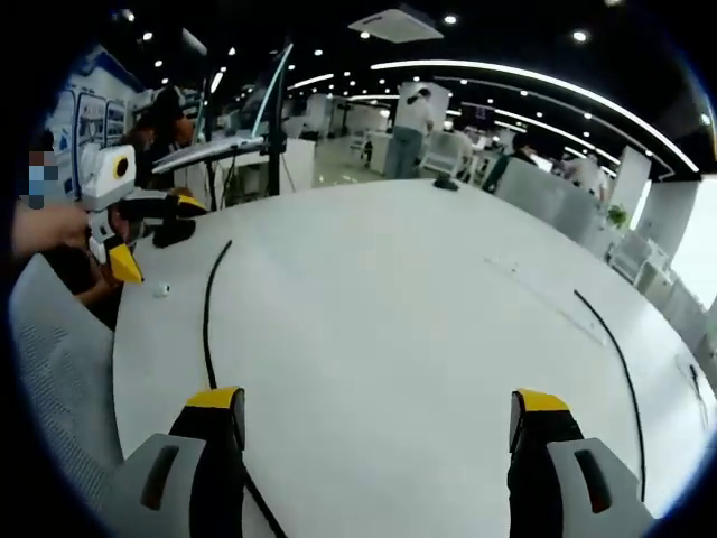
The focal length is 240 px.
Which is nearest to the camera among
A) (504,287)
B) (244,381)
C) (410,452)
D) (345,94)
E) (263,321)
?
(410,452)

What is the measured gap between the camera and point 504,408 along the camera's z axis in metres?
0.173

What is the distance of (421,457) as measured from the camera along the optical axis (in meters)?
0.140

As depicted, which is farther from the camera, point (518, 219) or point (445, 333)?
point (518, 219)

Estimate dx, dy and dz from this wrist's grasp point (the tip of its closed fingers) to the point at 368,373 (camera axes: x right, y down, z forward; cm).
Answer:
(-0.4, 2.4, 7.5)

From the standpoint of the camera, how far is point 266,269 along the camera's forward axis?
304 millimetres

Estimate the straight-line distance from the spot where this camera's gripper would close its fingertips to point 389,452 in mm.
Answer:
73

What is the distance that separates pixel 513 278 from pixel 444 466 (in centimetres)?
33.3

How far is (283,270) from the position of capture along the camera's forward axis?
0.305 meters

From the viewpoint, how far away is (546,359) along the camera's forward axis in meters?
0.221

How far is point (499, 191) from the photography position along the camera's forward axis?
0.884 m

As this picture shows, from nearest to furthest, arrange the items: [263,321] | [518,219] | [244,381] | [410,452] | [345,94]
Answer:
[410,452] < [244,381] < [263,321] < [518,219] < [345,94]

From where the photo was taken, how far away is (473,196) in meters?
0.782

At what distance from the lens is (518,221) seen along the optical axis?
651 mm

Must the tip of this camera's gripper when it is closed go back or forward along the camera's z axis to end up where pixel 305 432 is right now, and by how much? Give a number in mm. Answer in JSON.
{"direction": "forward", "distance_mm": 24}

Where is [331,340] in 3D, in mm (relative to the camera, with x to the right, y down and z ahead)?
(-36, 61, 226)

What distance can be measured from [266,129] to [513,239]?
0.721 meters

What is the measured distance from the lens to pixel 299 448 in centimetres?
13.7

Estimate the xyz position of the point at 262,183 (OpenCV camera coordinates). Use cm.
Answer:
(-89.4, -81.0, 177.1)

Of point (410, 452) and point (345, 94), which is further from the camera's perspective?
point (345, 94)

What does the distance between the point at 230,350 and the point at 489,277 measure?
0.373 meters

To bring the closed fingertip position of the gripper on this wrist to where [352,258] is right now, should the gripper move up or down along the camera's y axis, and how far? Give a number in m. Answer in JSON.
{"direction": "up", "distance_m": 0.091}

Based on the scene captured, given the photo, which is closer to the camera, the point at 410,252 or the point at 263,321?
the point at 263,321

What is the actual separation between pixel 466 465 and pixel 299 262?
310mm

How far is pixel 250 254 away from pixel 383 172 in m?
3.575

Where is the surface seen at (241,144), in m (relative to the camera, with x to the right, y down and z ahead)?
(-0.272, -0.290, 0.400)

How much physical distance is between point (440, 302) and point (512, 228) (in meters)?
0.467
